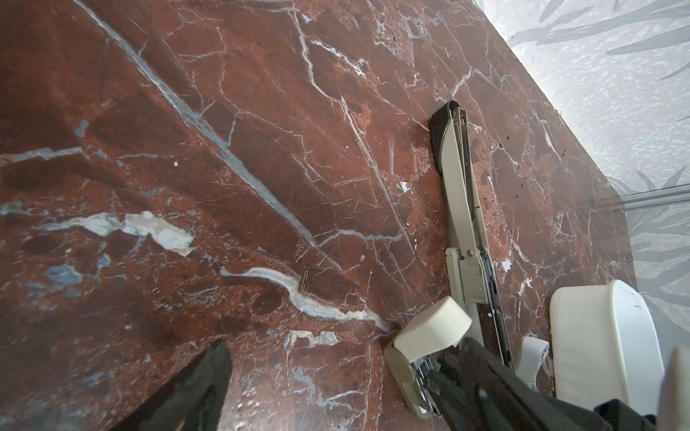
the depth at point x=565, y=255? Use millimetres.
Approximately 388 mm.

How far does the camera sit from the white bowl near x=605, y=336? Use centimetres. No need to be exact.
Approximately 26 cm.

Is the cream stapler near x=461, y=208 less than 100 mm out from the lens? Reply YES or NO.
NO.

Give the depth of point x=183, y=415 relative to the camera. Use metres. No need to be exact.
Approximately 0.07 m.

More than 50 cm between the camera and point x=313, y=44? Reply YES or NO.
NO.

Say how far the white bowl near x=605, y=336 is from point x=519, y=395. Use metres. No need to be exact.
Approximately 0.31 m.

